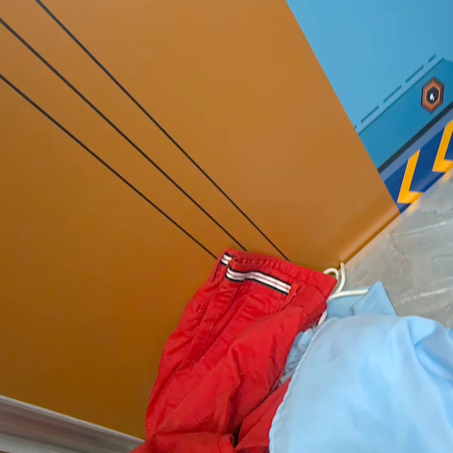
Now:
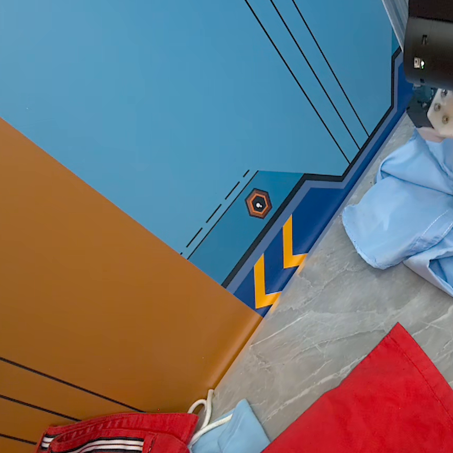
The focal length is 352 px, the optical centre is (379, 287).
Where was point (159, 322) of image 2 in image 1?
[321, 187]
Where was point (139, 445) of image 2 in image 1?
[287, 288]
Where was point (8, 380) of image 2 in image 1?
[209, 198]
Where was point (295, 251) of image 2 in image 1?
[447, 155]
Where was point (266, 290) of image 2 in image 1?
[411, 187]
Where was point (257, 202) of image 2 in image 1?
[431, 93]
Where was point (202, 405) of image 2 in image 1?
[333, 273]
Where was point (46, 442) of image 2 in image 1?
[226, 259]
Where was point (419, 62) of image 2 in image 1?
moved
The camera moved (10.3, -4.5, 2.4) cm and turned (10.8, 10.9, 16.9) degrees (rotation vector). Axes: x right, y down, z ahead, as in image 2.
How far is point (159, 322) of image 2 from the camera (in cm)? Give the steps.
In image 1: (321, 187)
Lens distortion: small, but non-square pixels can throw off triangulation
Estimated depth ≈ 51.1 cm
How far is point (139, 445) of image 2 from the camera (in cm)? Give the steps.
In image 1: (287, 288)
Lens distortion: small, but non-square pixels can throw off triangulation
Estimated depth ≈ 48.3 cm
